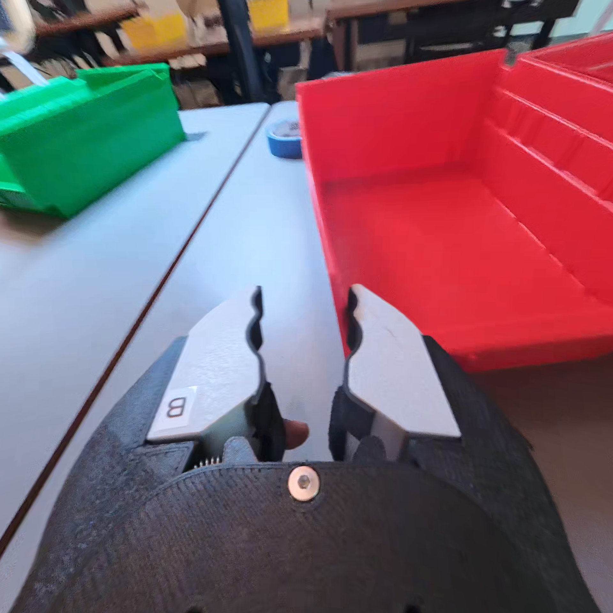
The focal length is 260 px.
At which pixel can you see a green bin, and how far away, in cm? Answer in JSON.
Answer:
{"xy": [82, 132], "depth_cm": 33.1}

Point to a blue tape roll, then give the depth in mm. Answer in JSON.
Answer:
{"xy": [285, 139], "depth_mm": 373}

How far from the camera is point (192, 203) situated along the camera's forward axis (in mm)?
343

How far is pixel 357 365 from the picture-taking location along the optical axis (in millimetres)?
80

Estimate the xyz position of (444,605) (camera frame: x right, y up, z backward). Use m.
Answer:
(0.020, -0.042, -0.036)

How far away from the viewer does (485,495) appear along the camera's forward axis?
5.1cm

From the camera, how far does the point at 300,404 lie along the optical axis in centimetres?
17.1

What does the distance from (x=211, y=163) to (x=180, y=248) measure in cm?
20.6

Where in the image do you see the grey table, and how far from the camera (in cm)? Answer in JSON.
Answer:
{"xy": [232, 231], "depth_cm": 29.6}

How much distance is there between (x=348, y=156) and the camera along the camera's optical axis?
31.2 cm

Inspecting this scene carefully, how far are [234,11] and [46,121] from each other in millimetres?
456

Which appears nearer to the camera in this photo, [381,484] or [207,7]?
[381,484]

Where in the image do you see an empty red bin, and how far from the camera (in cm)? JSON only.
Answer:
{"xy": [431, 231], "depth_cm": 25.4}

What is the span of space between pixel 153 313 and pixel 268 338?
4.47 inches

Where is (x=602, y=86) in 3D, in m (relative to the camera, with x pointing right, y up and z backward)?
(0.196, 0.146, -0.170)

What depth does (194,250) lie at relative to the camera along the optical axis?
281mm

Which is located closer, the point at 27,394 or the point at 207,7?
the point at 27,394

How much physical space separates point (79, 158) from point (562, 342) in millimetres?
517

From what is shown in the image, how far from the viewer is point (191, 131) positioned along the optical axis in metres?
0.513

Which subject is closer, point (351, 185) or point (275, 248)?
point (275, 248)

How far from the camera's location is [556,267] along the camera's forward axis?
212mm
